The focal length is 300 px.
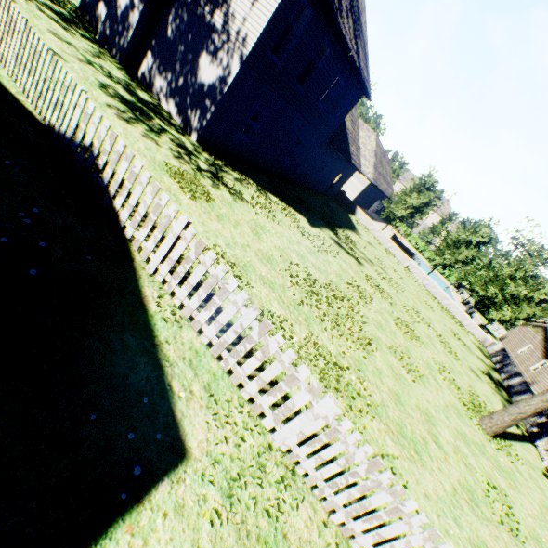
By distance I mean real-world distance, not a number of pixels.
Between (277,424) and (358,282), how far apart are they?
34.4 feet

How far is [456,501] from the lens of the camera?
669cm

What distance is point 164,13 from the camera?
12474 millimetres

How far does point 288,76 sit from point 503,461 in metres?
17.2

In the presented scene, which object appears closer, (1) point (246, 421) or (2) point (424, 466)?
(1) point (246, 421)

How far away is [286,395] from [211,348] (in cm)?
172

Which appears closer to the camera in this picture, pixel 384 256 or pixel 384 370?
pixel 384 370

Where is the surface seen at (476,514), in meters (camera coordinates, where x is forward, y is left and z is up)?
(6.85, -4.69, -5.58)

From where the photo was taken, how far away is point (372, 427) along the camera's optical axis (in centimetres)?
655

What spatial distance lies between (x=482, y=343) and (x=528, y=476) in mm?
18921

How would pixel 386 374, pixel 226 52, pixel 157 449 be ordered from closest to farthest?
pixel 157 449
pixel 386 374
pixel 226 52

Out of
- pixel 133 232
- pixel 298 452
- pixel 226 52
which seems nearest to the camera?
pixel 298 452

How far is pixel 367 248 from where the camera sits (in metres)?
22.4

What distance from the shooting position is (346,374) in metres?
7.40

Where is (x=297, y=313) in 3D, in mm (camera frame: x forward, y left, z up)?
(7949, -628, -1056)

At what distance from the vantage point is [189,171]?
992cm

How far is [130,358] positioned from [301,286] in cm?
611

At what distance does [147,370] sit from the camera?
4002mm

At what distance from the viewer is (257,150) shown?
1582 centimetres

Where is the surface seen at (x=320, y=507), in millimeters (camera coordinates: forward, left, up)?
(4276, -677, -3391)

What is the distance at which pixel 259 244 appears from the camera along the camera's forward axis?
9.48m

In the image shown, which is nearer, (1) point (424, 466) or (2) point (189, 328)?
(2) point (189, 328)

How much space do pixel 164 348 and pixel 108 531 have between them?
2.14 m
